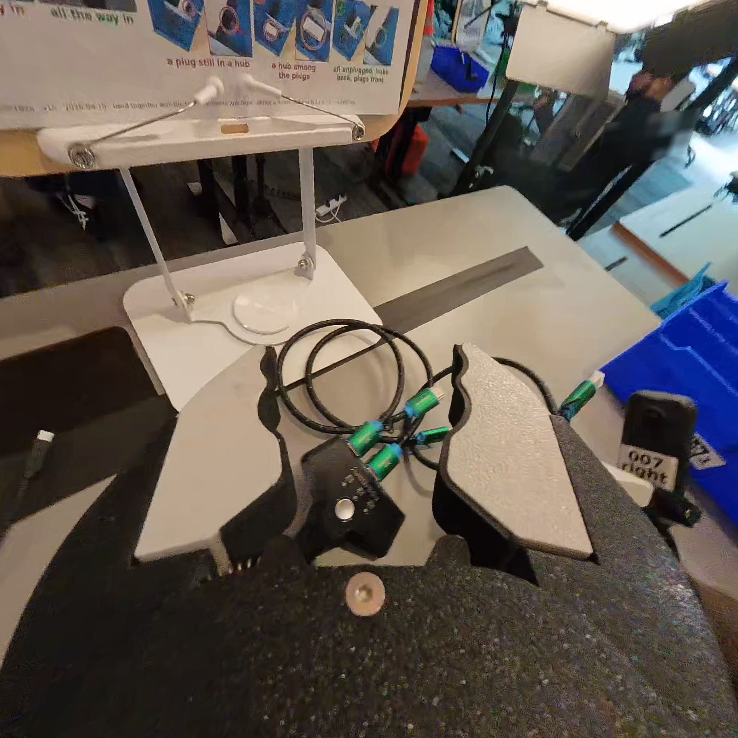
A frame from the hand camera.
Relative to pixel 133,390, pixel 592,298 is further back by 25.1 cm.
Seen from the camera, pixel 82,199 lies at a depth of 155.9 cm.
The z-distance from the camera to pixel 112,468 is 24.8 cm.
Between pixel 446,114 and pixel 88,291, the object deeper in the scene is pixel 446,114.
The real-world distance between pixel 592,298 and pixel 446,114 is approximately 407.7 cm.
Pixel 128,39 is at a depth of 17.3 cm.
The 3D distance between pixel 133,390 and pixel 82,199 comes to 191.2 cm.
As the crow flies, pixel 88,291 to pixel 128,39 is 22.1 cm.
